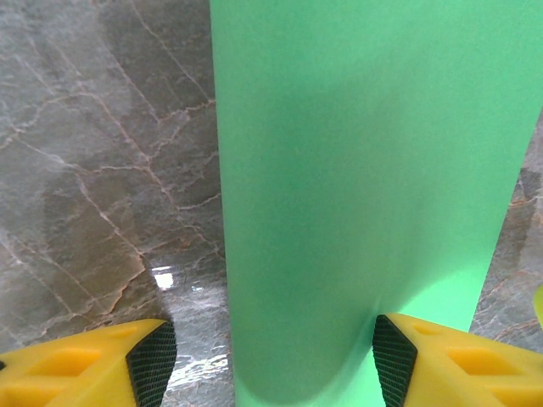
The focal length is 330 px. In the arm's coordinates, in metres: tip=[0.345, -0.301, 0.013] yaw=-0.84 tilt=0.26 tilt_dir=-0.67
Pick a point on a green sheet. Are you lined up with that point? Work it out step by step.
Green sheet: at (377, 119)
Going straight down, the gripper lands at: (271, 327)
Error right in the image ≈ 0.027 m
Error up in the image ≈ 0.055 m
Image right, in the arm's axes = (cos(yaw), sin(yaw)) = (cos(-0.84), sin(-0.84)) = (0.667, -0.745)
Image up, in the arm's axes = (-sin(yaw), cos(yaw)) = (0.745, 0.667)
Move = error right × image right + error up × image up = 0.027 × (0.667, -0.745) + 0.055 × (0.745, 0.667) = (0.059, 0.017) m
Target = tip + move = (0.345, -0.301) + (0.059, 0.017) = (0.404, -0.284) m
Distance to move = √(0.059² + 0.017²) = 0.061 m
Lined up (within 0.02 m)? 0.061 ≥ 0.02, so no
